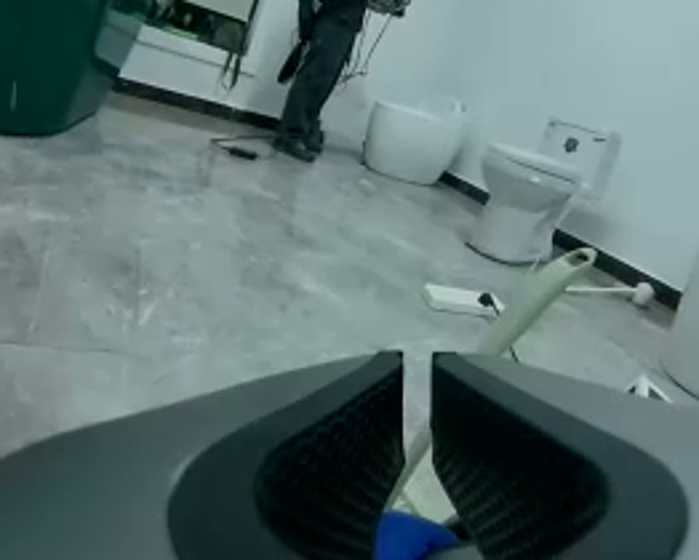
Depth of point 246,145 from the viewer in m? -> Estimated at 2.0 m.
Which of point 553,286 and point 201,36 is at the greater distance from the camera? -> Point 201,36, by depth.
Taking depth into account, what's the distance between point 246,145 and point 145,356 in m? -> ~1.6 m
